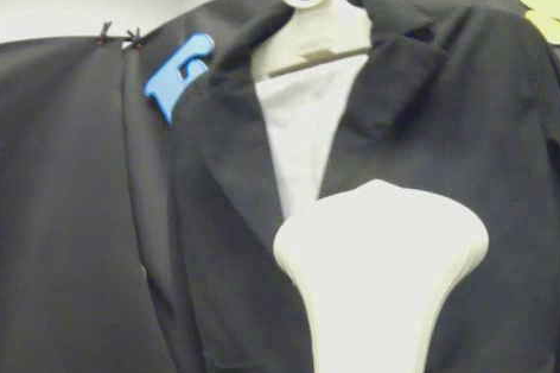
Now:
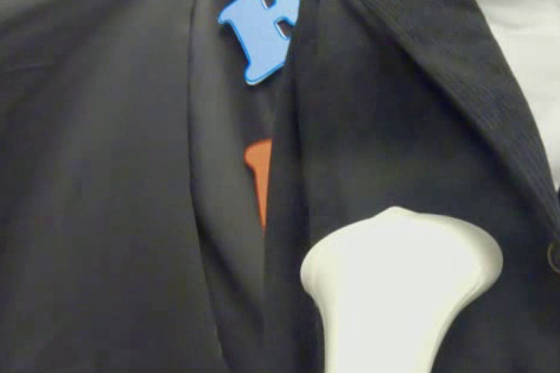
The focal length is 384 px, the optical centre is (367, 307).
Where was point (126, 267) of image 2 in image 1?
[93, 320]
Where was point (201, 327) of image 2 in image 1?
[161, 366]
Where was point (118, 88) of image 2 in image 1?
[68, 166]
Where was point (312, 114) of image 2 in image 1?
[178, 213]
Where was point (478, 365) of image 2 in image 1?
[285, 366]
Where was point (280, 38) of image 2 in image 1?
hidden
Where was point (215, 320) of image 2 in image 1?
[172, 359]
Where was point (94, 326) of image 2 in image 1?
[72, 370]
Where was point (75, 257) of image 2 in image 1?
[51, 313]
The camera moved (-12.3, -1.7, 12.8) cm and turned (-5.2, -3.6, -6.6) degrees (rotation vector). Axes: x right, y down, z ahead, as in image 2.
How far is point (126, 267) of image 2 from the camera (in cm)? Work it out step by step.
In image 1: (93, 320)
Lens distortion: too large to triangulate
Estimated depth ≈ 67.1 cm
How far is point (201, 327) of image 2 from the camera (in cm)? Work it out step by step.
In image 1: (161, 366)
Lens distortion: too large to triangulate
Estimated depth ≈ 83.7 cm
